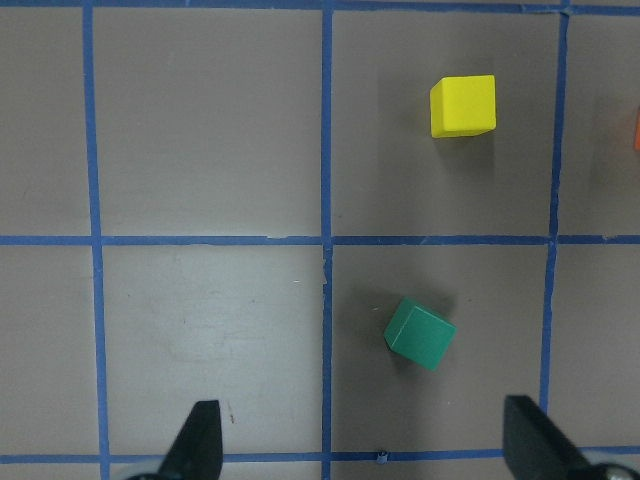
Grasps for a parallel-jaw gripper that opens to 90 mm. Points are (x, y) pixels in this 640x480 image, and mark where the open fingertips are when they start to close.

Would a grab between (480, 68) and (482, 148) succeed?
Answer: Yes

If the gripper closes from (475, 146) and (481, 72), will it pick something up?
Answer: Yes

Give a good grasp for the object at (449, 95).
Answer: [[453, 69], [465, 150]]

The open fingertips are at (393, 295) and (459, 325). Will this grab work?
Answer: Yes

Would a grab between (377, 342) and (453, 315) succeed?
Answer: Yes

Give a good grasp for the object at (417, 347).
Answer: [[384, 308], [448, 351]]

